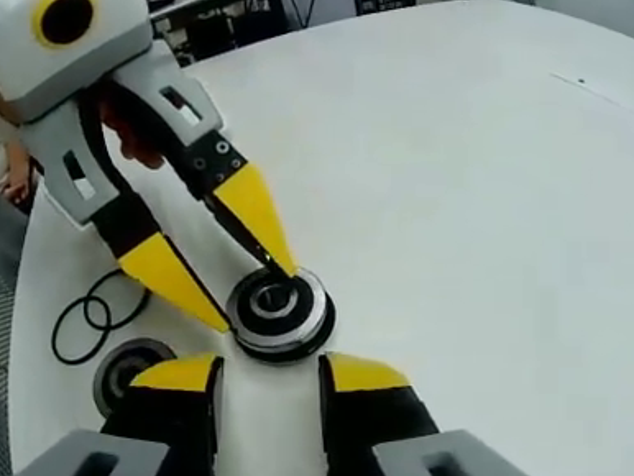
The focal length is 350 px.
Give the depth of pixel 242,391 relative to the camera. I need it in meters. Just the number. 0.131
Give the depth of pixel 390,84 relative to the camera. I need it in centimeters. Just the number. 33.2
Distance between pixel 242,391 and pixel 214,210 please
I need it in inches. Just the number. 3.0
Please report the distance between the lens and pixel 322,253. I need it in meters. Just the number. 0.181
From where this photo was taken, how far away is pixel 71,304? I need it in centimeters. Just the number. 16.7
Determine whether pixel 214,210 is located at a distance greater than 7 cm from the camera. yes
